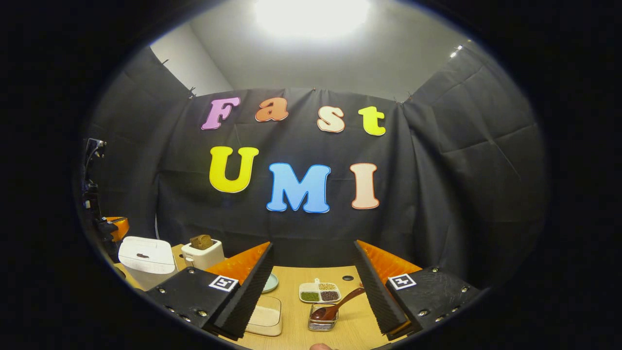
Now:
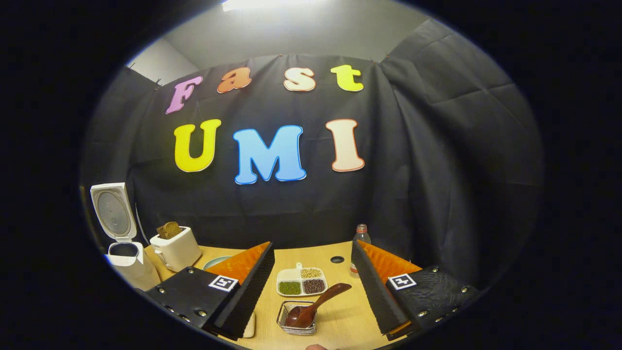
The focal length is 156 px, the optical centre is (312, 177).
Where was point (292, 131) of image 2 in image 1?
[321, 171]
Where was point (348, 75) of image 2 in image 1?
[373, 118]
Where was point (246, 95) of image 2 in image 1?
[283, 128]
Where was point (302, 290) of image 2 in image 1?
[320, 298]
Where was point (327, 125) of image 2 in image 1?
[351, 168]
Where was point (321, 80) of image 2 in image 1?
[349, 121]
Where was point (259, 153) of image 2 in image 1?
[291, 186]
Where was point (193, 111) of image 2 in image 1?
[230, 134]
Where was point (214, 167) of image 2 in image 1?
[248, 192]
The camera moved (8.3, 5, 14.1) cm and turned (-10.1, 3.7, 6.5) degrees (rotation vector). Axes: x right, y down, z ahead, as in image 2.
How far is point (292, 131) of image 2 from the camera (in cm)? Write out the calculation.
Match in image 1: (321, 171)
Lens distortion: too large to triangulate
Estimated depth: about 73.5 cm
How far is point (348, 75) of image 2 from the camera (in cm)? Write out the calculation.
Match in image 1: (373, 118)
Lens distortion: too large to triangulate
Estimated depth: about 83.0 cm
